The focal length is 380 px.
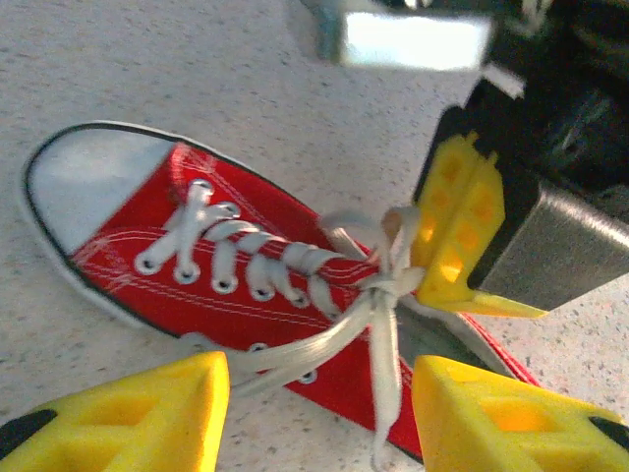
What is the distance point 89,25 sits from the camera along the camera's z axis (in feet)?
0.79

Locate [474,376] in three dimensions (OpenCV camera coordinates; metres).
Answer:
(0.033, 0.029, 0.077)

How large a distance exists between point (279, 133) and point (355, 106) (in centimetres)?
5.8

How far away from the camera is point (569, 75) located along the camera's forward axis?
9.0 cm

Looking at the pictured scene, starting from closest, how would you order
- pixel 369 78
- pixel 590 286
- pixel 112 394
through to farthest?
1. pixel 112 394
2. pixel 590 286
3. pixel 369 78

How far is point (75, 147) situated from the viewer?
0.521 ft

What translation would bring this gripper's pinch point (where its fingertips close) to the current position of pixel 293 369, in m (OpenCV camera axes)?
(-0.008, 0.009, 0.030)

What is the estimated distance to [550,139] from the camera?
88 millimetres

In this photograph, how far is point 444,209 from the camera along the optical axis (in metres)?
0.13

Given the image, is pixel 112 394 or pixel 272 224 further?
pixel 272 224

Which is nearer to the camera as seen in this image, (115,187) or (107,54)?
(115,187)

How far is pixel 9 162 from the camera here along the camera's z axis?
0.20m

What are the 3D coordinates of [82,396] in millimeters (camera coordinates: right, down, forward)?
(-42, 29, 69)

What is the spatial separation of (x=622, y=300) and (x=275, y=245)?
0.23 meters

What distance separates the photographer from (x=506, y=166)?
0.328 ft

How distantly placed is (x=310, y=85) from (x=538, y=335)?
21.0 cm

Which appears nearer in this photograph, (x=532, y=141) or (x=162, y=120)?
(x=532, y=141)

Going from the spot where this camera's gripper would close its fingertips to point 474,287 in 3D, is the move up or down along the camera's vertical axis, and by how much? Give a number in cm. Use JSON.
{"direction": "up", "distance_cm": 1.9}

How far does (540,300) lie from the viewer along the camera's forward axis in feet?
0.39

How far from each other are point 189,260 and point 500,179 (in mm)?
115

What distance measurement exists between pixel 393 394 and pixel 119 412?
8.7 cm

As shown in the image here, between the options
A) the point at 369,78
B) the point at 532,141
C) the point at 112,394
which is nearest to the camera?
the point at 112,394

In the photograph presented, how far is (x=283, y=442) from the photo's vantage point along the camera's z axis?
0.17 m

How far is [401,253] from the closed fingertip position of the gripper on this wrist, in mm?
57

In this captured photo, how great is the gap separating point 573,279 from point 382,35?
0.302 feet

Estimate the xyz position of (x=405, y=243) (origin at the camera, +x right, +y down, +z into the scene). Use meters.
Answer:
(0.032, 0.003, 0.134)

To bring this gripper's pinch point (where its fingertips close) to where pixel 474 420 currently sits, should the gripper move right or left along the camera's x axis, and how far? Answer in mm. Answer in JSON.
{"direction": "right", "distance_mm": 25}
